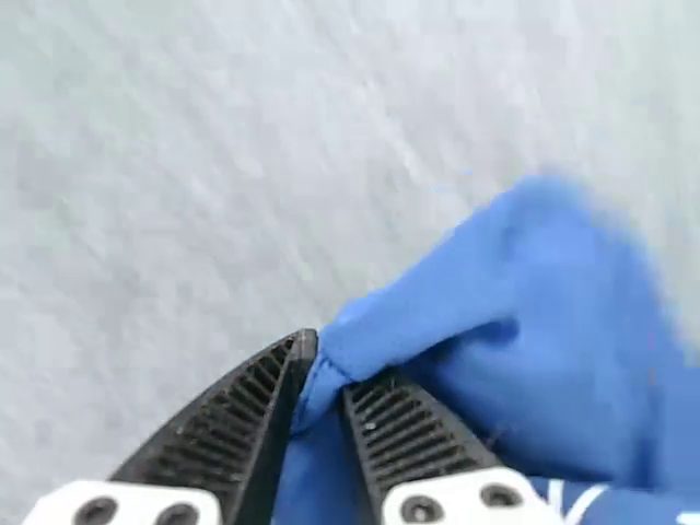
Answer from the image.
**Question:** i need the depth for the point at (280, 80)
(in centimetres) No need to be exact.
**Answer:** Approx. 21 centimetres

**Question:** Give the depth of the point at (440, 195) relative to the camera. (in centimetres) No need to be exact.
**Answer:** Approx. 20 centimetres

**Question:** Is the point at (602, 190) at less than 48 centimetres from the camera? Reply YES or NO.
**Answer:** YES

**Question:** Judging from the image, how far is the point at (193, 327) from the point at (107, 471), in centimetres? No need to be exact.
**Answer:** Approx. 5 centimetres

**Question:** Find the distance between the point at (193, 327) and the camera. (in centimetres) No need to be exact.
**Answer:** Approx. 18 centimetres

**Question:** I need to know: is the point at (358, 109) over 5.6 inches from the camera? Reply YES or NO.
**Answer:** YES

